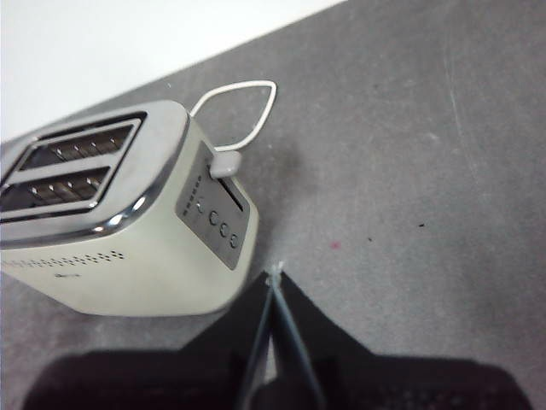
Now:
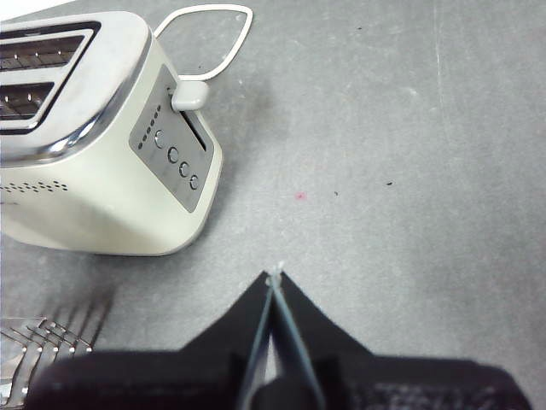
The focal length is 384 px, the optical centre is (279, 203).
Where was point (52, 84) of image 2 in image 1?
[108, 167]
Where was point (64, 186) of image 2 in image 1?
[120, 255]
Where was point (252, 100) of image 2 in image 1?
[281, 161]
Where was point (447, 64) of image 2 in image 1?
[463, 107]
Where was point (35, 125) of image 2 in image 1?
[95, 204]
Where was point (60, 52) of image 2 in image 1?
[113, 140]
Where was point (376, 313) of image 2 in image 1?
hidden
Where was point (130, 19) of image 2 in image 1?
[170, 106]
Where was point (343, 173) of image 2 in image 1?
[374, 220]
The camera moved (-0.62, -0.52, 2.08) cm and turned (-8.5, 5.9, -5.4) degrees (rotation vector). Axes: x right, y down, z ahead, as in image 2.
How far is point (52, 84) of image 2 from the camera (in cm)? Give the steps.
Match in image 1: (108, 167)
Lens distortion: small
With the camera's turn undone = (108, 167) rotated by (8.5, -5.9, 5.4) degrees = (60, 85)
Disparity in x = 60 − 52 = 8 px, too small to triangulate
Estimated depth ≈ 27.9 cm
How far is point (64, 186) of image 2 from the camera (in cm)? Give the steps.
Match in image 1: (120, 255)
Lens distortion: small
With the camera's turn undone = (120, 255) rotated by (8.5, -5.9, 5.4) degrees = (71, 181)
Disparity in x = 71 − 64 = 7 px, too small to triangulate
Estimated depth ≈ 27.3 cm
